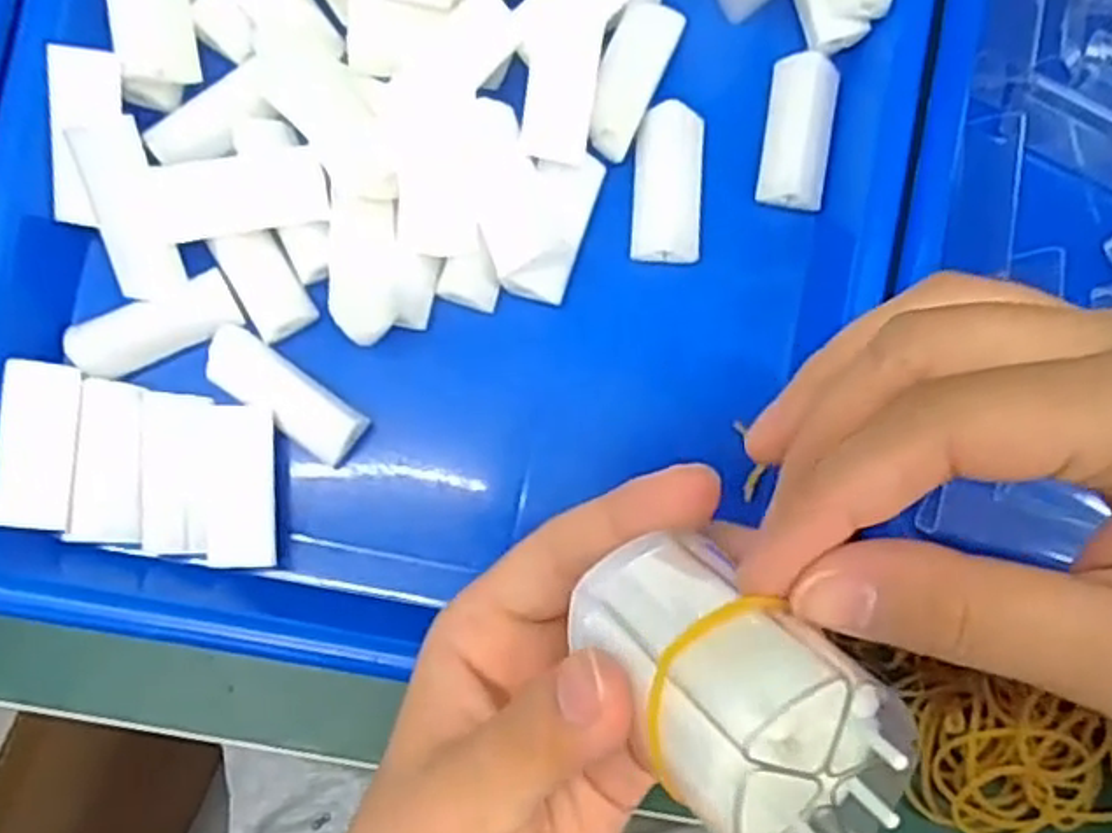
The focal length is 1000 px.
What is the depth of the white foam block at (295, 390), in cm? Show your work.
Opposite edges: (210, 342), (354, 448)
Actual span ≈ 5.2 cm
Span in the image = √((354 - 210)² + (448 - 342)²) = 179 px
Depth = focal length · actual span / span in the image = 1000 · 5.2 / 179 = 29.1 cm
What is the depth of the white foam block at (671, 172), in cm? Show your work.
Opposite edges: (672, 99), (664, 264)
Actual span ≈ 5.1 cm
Span in the image = √((672 - 664)² + (264 - 99)²) = 165 px
Depth = focal length · actual span / span in the image = 1000 · 5.1 / 165 = 30.9 cm
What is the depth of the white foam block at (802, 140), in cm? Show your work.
Opposite edges: (809, 50), (787, 210)
Actual span ≈ 5.1 cm
Span in the image = √((809 - 787)² + (210 - 50)²) = 162 px
Depth = focal length · actual span / span in the image = 1000 · 5.1 / 162 = 31.5 cm
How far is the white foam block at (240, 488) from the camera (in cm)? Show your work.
Opposite edges: (237, 406), (242, 569)
Actual span ≈ 4.7 cm
Span in the image = √((242 - 237)² + (569 - 406)²) = 163 px
Depth = focal length · actual span / span in the image = 1000 · 4.7 / 163 = 28.8 cm
